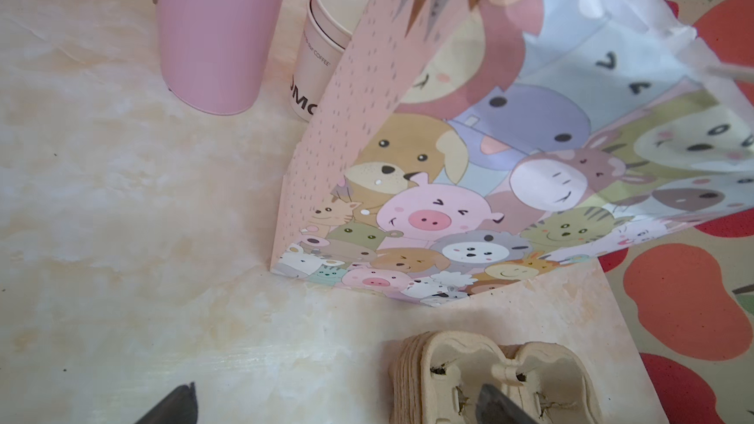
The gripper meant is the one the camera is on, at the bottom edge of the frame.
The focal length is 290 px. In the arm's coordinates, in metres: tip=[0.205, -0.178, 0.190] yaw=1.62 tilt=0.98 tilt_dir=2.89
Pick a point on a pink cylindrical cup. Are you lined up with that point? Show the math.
Pink cylindrical cup: pixel (214, 46)
Where the gripper would land if lowered straight down: (244, 390)
Gap right in the picture ≈ -0.070 m
Gap up in the picture ≈ 0.258 m
Picture right, in the arm's axes = (cos(yaw), sin(yaw)) = (cos(1.62), sin(1.62)) = (-0.049, 0.999)
Picture up, in the arm's axes = (-sin(yaw), cos(yaw)) = (-0.999, -0.049)
Move = gap right × picture right + gap up × picture up = -0.070 × (-0.049, 0.999) + 0.258 × (-0.999, -0.049) = (-0.254, -0.083) m
Target = tip + move = (0.205, -0.178) + (-0.254, -0.083) = (-0.049, -0.261) m
Distance to move = √((-0.254)² + (-0.083)²) = 0.267 m
Lined up (within 0.02 m)? 0.267 ≥ 0.02, so no
